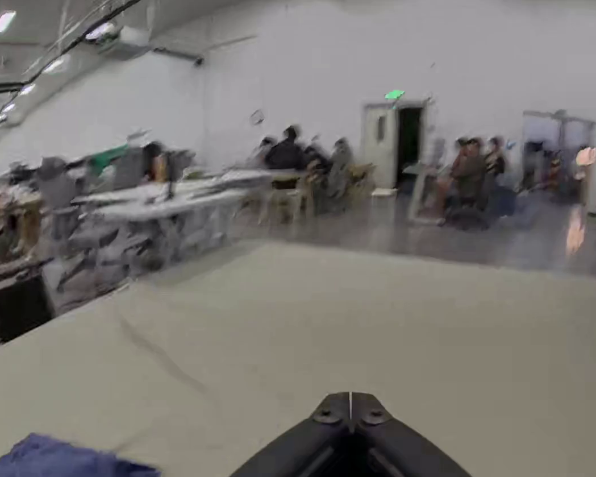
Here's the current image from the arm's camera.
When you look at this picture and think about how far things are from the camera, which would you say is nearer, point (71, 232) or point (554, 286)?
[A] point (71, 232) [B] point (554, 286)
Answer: B
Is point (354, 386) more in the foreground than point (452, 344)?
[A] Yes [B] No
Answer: A
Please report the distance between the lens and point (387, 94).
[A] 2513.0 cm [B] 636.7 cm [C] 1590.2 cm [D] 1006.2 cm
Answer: B
